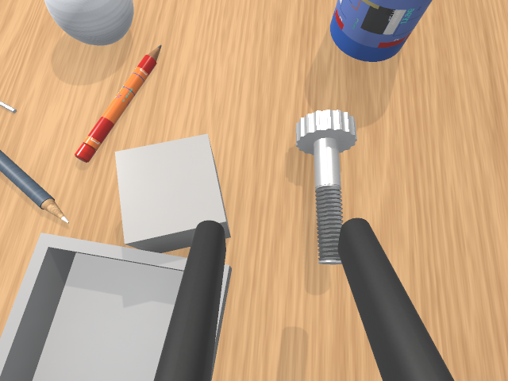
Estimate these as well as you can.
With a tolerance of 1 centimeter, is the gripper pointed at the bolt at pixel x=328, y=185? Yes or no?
No.
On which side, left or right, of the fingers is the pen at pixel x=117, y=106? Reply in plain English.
The pen at pixel x=117, y=106 is positioned to the gripper's left.
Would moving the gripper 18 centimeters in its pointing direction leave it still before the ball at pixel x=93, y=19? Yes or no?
No.
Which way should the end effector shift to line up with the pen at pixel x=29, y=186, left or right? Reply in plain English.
To line up with the pen at pixel x=29, y=186, the gripper must shift left.
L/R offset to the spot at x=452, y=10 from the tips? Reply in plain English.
Laterally, the spot at x=452, y=10 lies away from the gripper tips by 0.16 meters to the right.
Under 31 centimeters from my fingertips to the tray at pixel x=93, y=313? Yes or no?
Yes.
